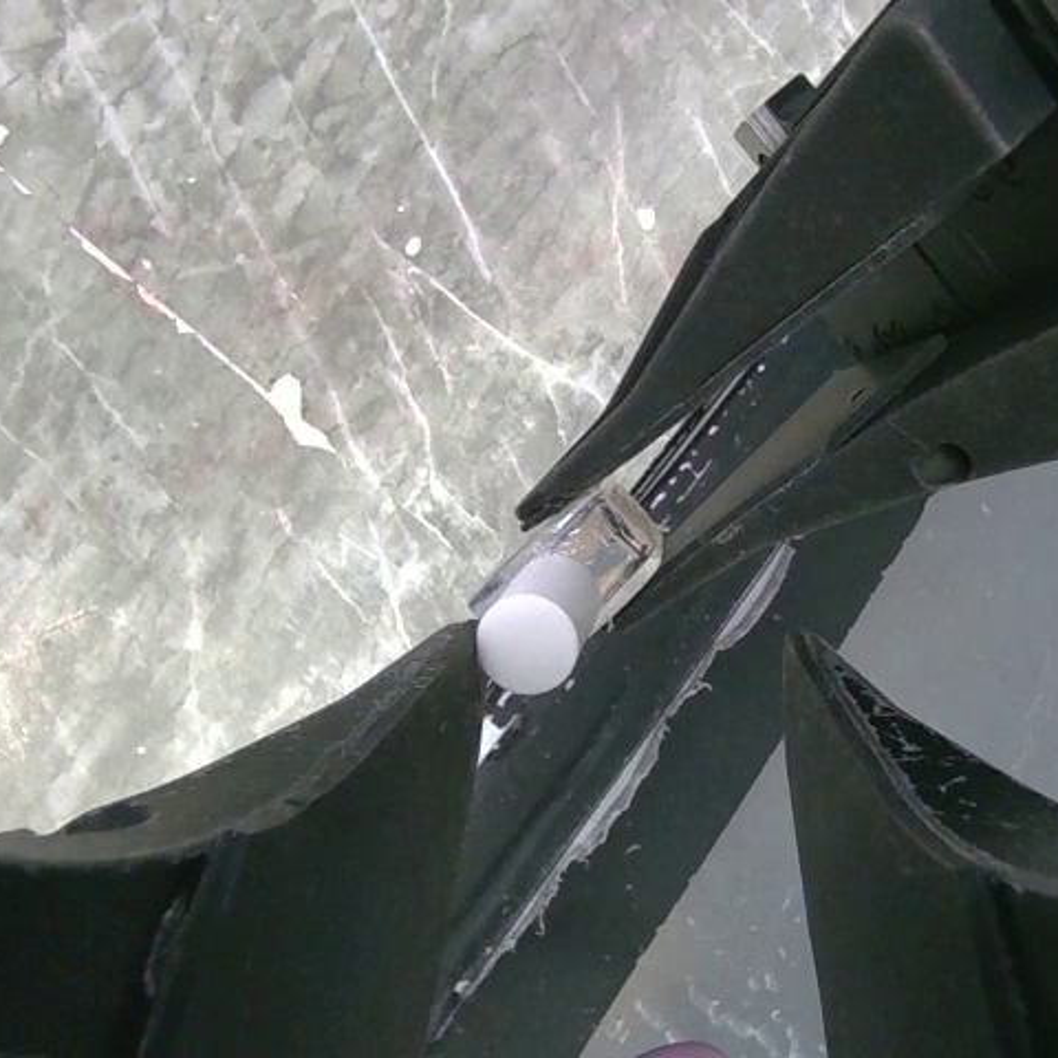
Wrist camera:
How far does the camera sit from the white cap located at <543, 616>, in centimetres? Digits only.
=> 14.0
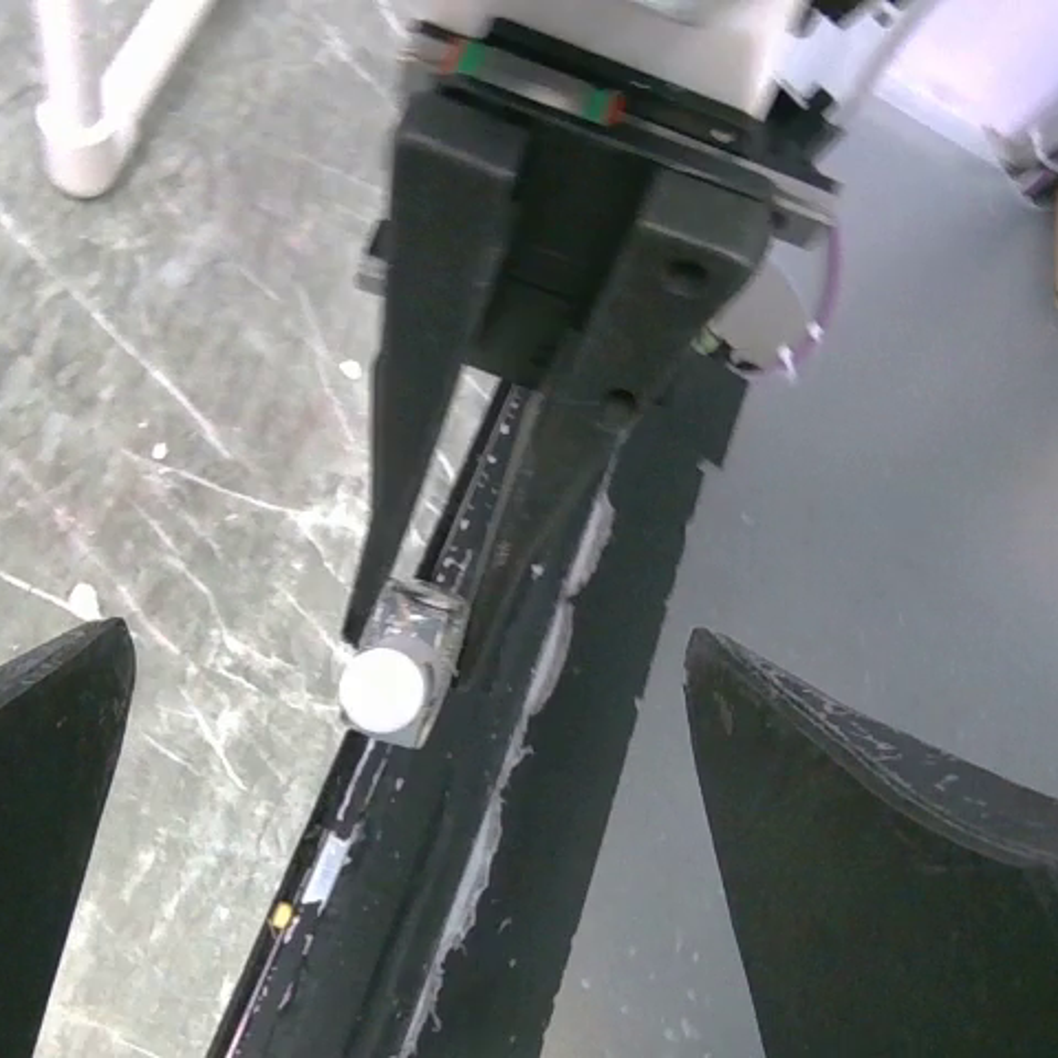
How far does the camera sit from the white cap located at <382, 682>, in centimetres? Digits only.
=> 19.8
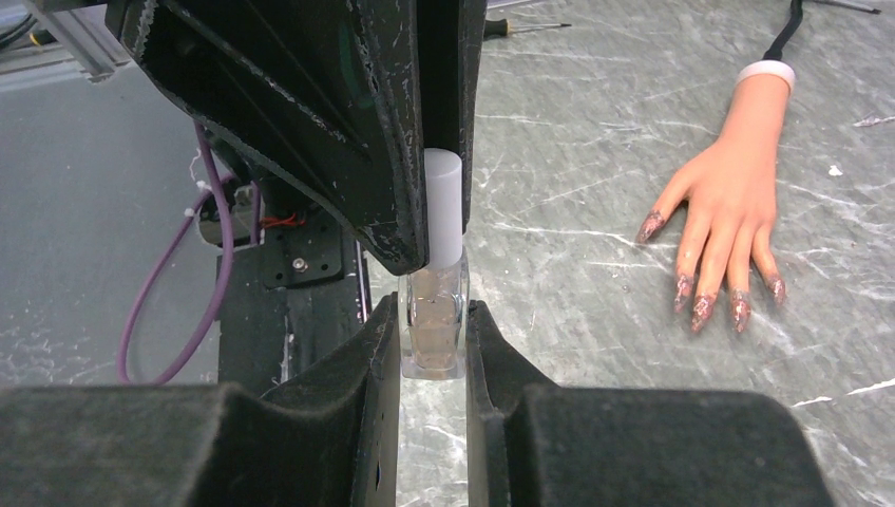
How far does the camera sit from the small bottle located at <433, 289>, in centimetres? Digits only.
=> 12.7
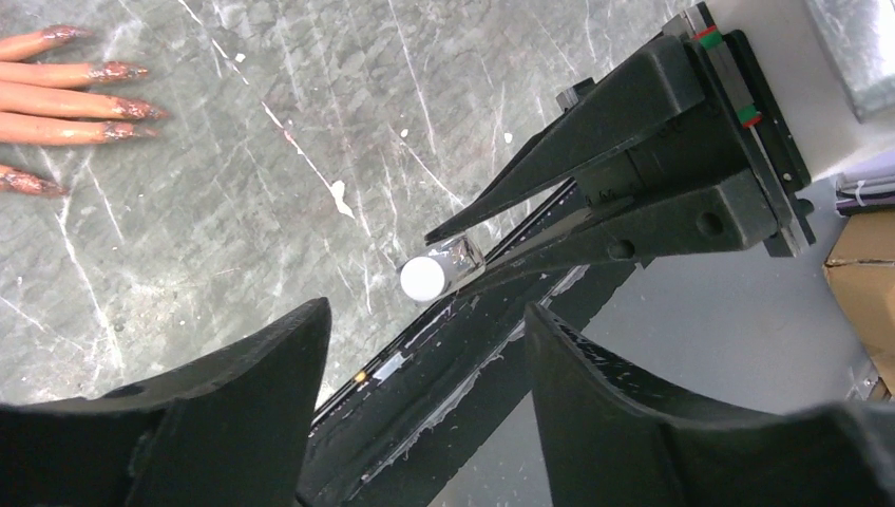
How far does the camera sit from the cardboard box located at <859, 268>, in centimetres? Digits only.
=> 58.7
